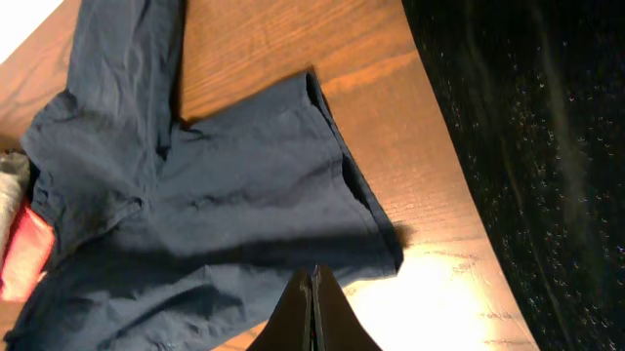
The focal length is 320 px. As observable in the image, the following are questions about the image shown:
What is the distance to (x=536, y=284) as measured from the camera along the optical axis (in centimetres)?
24.9

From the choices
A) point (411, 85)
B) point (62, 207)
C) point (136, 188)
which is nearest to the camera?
point (411, 85)

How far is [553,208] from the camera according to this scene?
24.0 centimetres

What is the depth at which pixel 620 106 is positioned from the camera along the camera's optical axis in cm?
21.9

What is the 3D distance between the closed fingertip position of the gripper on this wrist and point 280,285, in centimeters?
27.1

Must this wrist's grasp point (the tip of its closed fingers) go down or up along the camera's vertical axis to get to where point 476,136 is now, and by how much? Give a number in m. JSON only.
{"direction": "up", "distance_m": 0.066}

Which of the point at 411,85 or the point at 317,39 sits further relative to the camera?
the point at 317,39

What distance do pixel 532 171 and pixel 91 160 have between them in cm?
55.5

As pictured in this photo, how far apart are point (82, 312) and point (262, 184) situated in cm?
27.6

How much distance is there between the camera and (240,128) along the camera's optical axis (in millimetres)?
381

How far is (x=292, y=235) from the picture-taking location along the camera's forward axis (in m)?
0.356

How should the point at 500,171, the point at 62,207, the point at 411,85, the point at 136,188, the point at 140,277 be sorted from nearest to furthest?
the point at 500,171 → the point at 411,85 → the point at 140,277 → the point at 136,188 → the point at 62,207

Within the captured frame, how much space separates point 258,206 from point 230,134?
95 millimetres

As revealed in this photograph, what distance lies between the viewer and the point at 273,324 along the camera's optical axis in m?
0.064

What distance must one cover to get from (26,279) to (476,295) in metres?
0.747

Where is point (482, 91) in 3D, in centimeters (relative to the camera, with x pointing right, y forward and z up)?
(14.1, 25.6, 6.8)

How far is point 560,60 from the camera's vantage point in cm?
23.1

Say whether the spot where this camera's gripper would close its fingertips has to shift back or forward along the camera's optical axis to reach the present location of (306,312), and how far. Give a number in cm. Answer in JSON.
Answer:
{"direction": "back", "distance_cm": 2.5}

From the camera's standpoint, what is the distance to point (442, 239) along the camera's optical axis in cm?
28.4

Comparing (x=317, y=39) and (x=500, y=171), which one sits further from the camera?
(x=317, y=39)

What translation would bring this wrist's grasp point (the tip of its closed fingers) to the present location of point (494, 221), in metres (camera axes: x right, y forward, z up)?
(0.154, 0.166, -0.005)

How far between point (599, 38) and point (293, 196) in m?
0.284

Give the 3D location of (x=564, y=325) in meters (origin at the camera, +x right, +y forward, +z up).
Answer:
(0.197, 0.242, -0.117)

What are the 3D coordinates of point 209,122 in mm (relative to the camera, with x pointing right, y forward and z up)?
(-128, 404, 66)

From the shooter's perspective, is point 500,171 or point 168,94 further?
point 168,94

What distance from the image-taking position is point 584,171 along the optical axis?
0.755 ft

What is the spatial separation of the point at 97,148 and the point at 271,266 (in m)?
0.321
